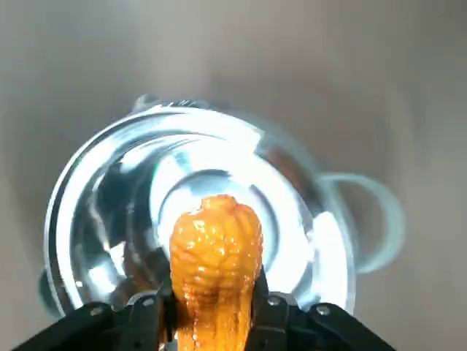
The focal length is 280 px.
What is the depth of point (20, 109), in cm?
38.3
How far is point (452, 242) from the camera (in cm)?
28.6
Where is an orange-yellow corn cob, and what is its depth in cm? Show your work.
Location: (215, 253)
Opposite edges: (170, 272), (260, 272)
Span in pixels = 260 - 170 = 90 px
Actual span: about 3.9 cm
Depth = focal length * actual span / span in pixels = 280 * 3.9 / 90 = 12.1 cm
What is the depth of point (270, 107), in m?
0.308
